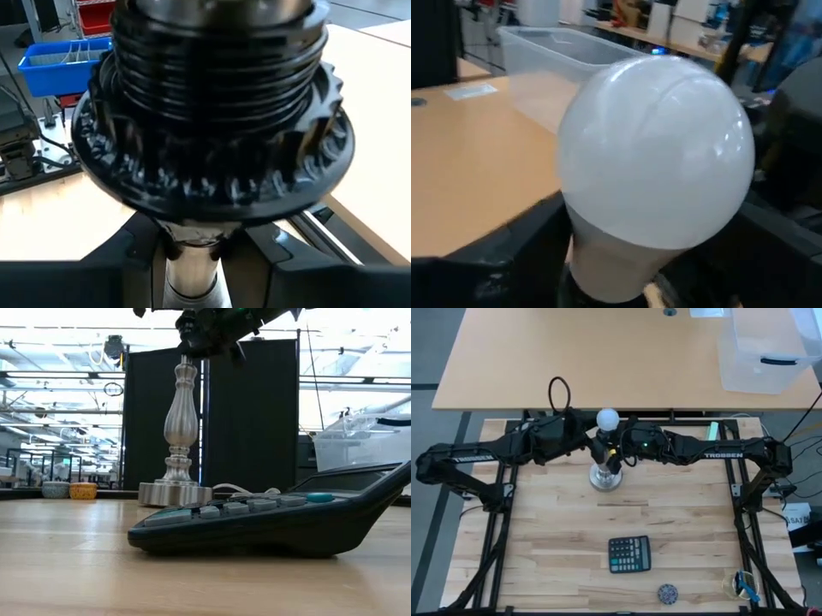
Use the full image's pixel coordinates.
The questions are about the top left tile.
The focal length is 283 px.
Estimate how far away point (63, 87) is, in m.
1.821
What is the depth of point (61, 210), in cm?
46.2
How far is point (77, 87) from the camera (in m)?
1.844
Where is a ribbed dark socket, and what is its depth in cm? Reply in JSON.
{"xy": [212, 126], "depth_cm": 5.9}
